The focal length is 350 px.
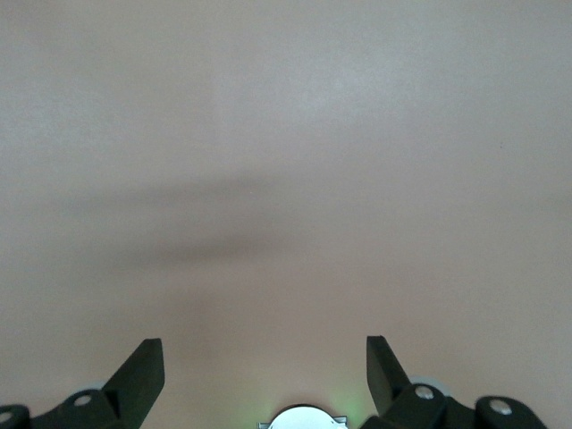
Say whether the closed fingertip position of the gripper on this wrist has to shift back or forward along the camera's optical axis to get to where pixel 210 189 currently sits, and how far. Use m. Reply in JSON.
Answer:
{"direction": "forward", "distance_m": 0.429}

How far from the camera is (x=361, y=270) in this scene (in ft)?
2.091

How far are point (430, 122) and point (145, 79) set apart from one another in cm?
46.5

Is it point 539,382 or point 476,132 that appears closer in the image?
point 476,132

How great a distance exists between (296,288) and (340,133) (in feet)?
0.951

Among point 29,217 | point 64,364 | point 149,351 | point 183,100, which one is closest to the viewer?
point 149,351

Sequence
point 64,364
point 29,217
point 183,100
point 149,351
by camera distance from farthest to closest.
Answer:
point 64,364
point 29,217
point 183,100
point 149,351

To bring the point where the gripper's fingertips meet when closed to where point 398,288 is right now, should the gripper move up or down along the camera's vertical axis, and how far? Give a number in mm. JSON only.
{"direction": "down", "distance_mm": 76}

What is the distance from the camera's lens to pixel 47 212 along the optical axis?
0.599 m

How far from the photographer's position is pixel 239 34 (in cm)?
52.8

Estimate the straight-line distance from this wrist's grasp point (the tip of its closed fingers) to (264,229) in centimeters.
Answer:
45.2

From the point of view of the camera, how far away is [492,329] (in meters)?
0.674

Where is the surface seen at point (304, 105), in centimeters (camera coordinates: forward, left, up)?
(55.8, -2.6, 17.9)

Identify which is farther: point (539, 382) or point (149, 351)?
point (539, 382)

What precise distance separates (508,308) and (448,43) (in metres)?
0.499

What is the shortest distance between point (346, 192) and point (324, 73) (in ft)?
0.645

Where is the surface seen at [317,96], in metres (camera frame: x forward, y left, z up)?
(0.554, -0.047, 0.192)

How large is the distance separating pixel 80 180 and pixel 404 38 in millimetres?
578

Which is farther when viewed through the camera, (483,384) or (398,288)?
(483,384)

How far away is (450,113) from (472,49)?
100 millimetres

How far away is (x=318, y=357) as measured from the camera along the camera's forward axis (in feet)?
2.255

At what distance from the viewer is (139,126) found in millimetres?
563

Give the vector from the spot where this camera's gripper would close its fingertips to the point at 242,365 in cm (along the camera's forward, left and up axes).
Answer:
(52.6, 8.1, -24.1)

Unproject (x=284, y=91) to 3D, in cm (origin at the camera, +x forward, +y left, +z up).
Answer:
(55.2, 0.6, 19.9)

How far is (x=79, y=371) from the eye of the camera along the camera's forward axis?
68.9 centimetres

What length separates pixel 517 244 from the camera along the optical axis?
626 millimetres

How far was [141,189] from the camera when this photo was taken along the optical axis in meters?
0.591
